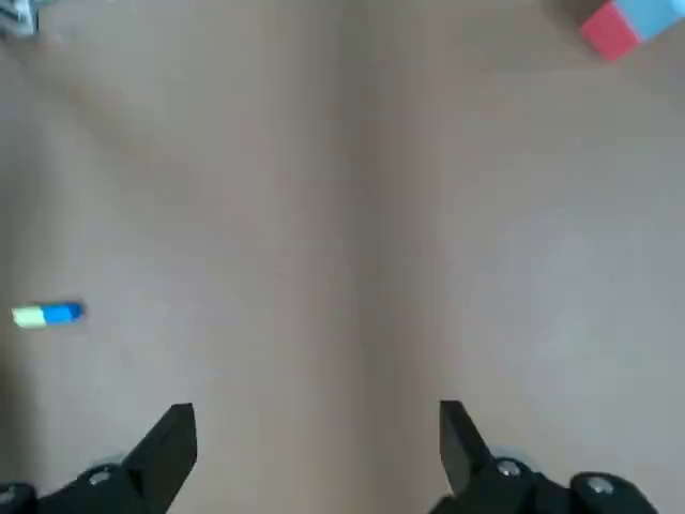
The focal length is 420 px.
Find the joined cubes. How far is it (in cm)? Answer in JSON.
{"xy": [48, 313], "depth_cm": 57.3}
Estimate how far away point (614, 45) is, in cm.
49.6
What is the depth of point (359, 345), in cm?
56.0
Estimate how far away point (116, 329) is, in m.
0.593
